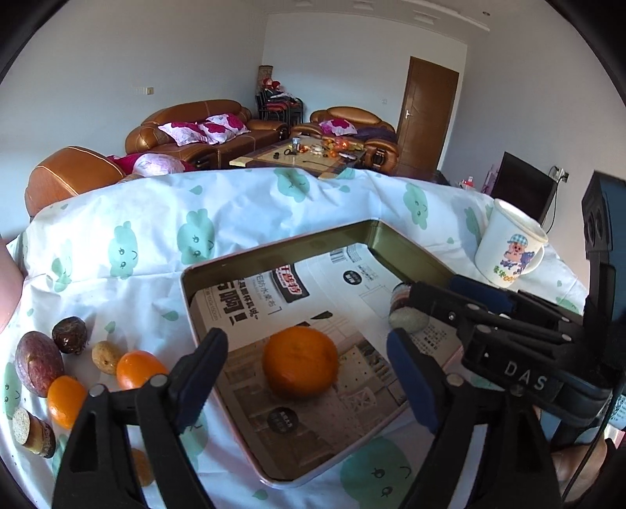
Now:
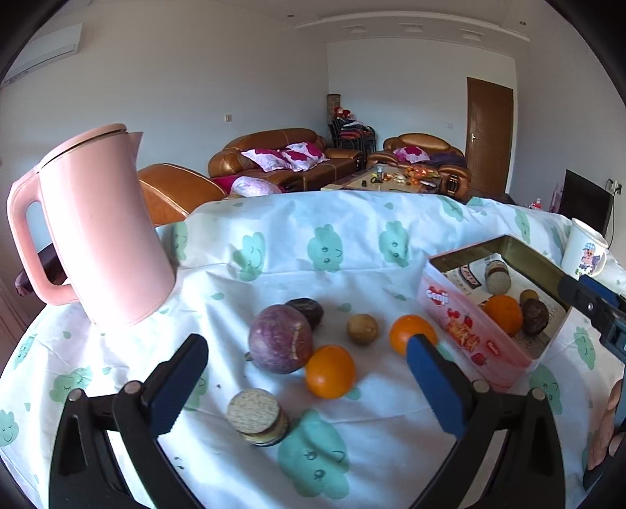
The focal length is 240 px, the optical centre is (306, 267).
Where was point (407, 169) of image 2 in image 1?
[327, 141]
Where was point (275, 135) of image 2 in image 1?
[196, 107]
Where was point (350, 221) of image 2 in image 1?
[149, 215]
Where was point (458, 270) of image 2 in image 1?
[270, 274]
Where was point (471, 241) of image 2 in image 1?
[316, 228]
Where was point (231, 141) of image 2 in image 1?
[150, 115]
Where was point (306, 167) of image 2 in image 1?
[223, 140]
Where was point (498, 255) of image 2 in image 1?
[361, 245]
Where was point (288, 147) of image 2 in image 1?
[208, 119]
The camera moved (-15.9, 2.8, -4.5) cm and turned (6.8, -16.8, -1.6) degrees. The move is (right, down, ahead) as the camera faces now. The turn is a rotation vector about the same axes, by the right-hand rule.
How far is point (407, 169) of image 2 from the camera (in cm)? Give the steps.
Same point in image 1: (327, 141)
Lens distortion: too large to triangulate
Depth by eye ≈ 200.8 cm
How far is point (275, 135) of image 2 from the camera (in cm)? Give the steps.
Same point in image 1: (196, 107)
Lens distortion: too large to triangulate
Depth by eye ≈ 271.1 cm
